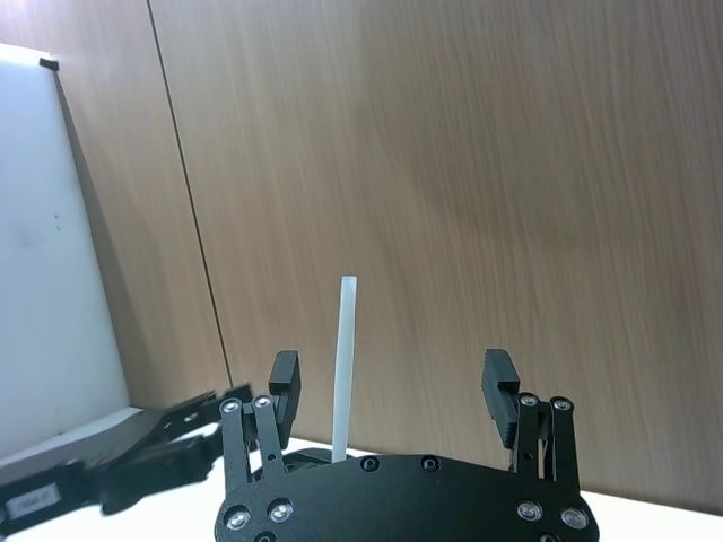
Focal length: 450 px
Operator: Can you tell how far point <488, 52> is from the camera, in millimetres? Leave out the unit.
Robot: 305
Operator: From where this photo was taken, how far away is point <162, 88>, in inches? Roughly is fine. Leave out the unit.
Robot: 22
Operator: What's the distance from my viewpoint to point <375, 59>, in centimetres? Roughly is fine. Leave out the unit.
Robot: 36
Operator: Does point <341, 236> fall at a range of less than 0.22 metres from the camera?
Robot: No
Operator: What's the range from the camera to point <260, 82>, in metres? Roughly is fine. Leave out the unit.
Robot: 0.44
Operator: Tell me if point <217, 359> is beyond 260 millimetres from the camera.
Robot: Yes
